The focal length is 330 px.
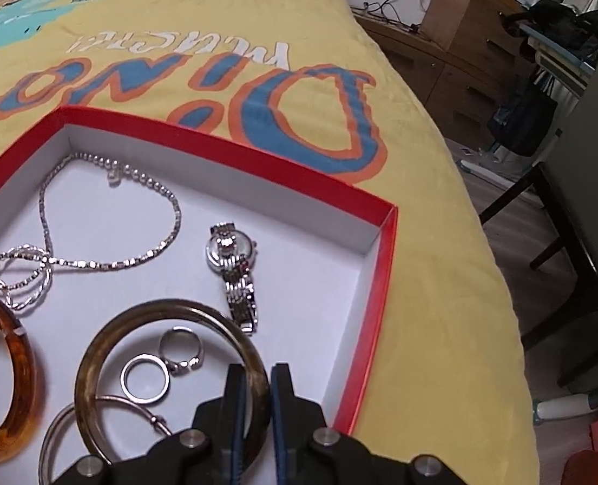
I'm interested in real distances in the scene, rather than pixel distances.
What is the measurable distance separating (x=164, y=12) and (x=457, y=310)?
60.5 centimetres

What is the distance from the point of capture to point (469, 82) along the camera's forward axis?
1275 mm

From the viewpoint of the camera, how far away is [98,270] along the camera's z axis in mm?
138

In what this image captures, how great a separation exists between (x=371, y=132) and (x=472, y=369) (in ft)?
0.678

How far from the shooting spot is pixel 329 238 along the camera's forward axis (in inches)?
6.85

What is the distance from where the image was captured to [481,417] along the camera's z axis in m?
0.143

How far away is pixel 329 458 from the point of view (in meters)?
0.065

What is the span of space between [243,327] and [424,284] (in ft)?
0.367

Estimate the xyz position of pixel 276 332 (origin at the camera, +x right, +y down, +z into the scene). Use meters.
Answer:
(-0.010, 0.039, 0.141)

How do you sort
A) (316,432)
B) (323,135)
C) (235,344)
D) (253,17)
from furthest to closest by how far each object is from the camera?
(253,17)
(323,135)
(235,344)
(316,432)

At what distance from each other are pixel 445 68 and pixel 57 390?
5.357ft

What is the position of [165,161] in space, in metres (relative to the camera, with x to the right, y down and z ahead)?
(-0.071, -0.046, 0.169)

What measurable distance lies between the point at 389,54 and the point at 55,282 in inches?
59.03

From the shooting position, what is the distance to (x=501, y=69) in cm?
118.6

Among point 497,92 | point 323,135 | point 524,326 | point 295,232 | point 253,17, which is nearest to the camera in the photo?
point 295,232

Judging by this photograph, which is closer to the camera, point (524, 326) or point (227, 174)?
point (227, 174)

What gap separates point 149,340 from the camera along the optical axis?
0.125m

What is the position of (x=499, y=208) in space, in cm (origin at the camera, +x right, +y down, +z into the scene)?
(58.4, -11.5, 84.1)

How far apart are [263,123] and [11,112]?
0.750ft

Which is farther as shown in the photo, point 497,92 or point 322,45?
point 497,92

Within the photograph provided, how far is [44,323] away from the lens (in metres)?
0.115

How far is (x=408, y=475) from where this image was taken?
0.197 ft

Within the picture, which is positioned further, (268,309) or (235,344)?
(268,309)
